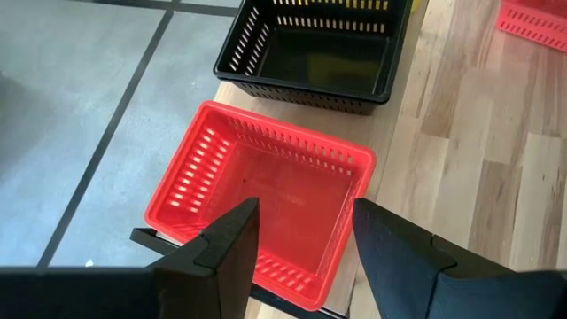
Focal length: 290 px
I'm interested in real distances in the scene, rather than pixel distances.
Point (239, 58) lies at a distance from point (86, 152) of about 158.5 cm.
The distance from the camera to point (86, 152) is 155.0 cm.
Going straight from point (392, 275) to point (157, 224) covers 21.9 cm.
